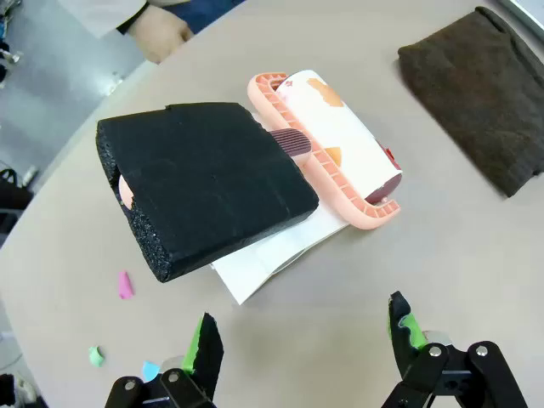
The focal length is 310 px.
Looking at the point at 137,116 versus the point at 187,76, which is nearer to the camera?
the point at 137,116

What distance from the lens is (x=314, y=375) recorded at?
0.219 meters

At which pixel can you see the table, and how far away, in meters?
(356,280), 0.227 meters

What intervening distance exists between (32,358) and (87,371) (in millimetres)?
109

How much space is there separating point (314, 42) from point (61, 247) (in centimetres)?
34.3

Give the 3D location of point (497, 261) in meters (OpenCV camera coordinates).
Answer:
(0.188, 0.044, 0.206)

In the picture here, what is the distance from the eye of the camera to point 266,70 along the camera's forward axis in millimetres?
275

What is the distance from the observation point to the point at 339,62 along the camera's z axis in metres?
0.263

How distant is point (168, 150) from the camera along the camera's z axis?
0.406 ft

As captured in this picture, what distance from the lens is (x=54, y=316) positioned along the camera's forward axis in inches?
10.71

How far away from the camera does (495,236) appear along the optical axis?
210 mm

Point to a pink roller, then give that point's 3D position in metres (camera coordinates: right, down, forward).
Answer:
(344, 197), at (0.043, -0.007, 0.180)

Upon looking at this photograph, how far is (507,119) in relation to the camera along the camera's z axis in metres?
0.209

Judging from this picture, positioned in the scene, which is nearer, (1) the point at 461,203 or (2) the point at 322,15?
(1) the point at 461,203

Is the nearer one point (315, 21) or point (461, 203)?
point (461, 203)

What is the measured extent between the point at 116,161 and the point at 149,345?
20.5 centimetres

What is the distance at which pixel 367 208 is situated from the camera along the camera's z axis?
18.2cm

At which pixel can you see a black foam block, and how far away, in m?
(212, 183), 0.125 m

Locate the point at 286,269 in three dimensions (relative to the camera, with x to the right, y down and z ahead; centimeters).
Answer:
(1.1, 4.7, 23.8)

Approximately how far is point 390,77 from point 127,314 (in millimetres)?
328
